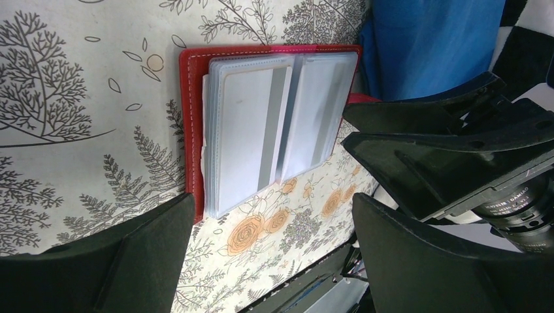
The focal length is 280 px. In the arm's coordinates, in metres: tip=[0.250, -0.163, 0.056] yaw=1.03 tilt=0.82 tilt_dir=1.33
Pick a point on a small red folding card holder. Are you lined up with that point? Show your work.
Small red folding card holder: pixel (195, 58)
Spot straight below the gripper: (235, 167)
Gap right in the picture: about -0.010 m
Gap up in the picture: about 0.065 m
Picture right, in the arm's axes = (cos(yaw), sin(yaw)) = (cos(1.03), sin(1.03)) = (0.515, 0.857)
Picture up, in the arm's axes = (-sin(yaw), cos(yaw)) = (-0.857, 0.515)
Move = gap right * picture right + gap up * picture up = -0.010 * (0.515, 0.857) + 0.065 * (-0.857, 0.515) = (-0.061, 0.025) m
Goal = tip + move = (0.250, -0.163) + (-0.061, 0.025) = (0.189, -0.138) m
Length of the move = sqrt((-0.061)^2 + 0.025^2) = 0.066 m
Lined up (within 0.02 m)? 0.066 >= 0.02, so no
